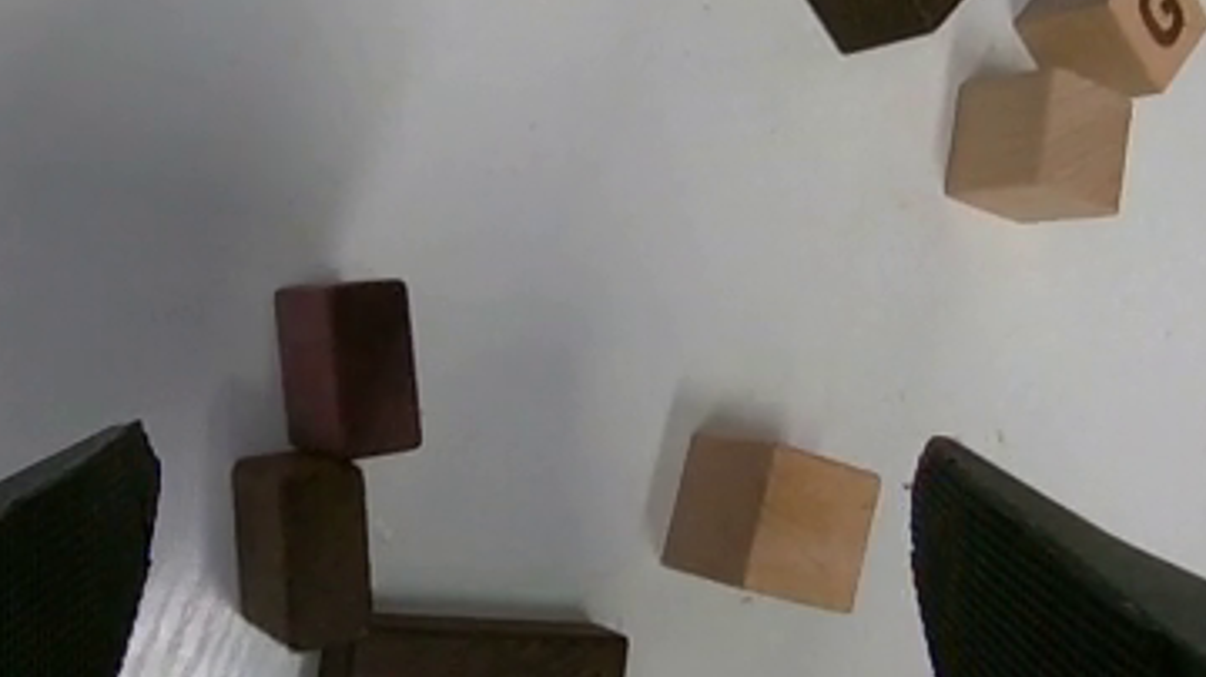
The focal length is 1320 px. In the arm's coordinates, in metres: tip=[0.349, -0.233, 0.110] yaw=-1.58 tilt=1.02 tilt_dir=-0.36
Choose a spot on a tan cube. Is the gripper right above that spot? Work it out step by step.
Tan cube: at (1113, 18)
Spot straight below the gripper: (308, 427)
Error right in the image ~ 0.196 m
Error up in the image ~ 0.096 m
Image right, in the arm's axes = (cos(yaw), sin(yaw)) = (cos(-1.58), sin(-1.58)) = (-0.009, -1.000)
Image up, in the arm's axes = (-sin(yaw), cos(yaw)) = (1.000, -0.009)
Move = error right * image right + error up * image up = 0.196 * (-0.009, -1.000) + 0.096 * (1.000, -0.009) = (0.094, -0.197) m
Target = tip + move = (0.349, -0.233) + (0.094, -0.197) = (0.443, -0.430) m
Distance to move = sqrt(0.094**2 + (-0.197)**2) = 0.218 m
Lined up (within 0.02 m)? 0.218 >= 0.02, so no
